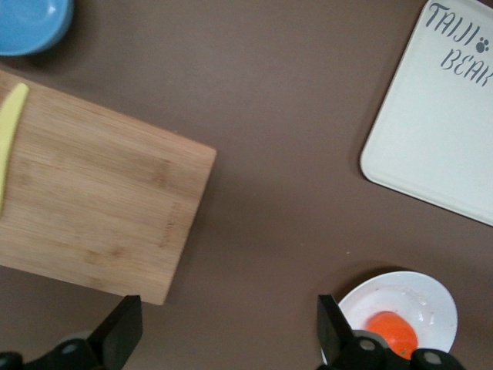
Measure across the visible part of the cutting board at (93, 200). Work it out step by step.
Actual size ≈ 23.0 cm
Opposite edges: (9, 170), (187, 234)
Apparent size = √((187 − 9)² + (234 − 170)²) = 189 px
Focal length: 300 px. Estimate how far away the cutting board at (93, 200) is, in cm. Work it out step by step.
Depth = focal length × actual size ÷ apparent size = 300 × 23.0 ÷ 189 = 36.5 cm
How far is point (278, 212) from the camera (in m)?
0.430
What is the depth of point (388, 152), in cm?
42.7
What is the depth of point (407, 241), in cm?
46.6
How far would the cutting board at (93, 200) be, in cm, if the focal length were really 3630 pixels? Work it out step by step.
Depth = focal length × actual size ÷ apparent size = 3630 × 23.0 ÷ 189 = 441.7 cm
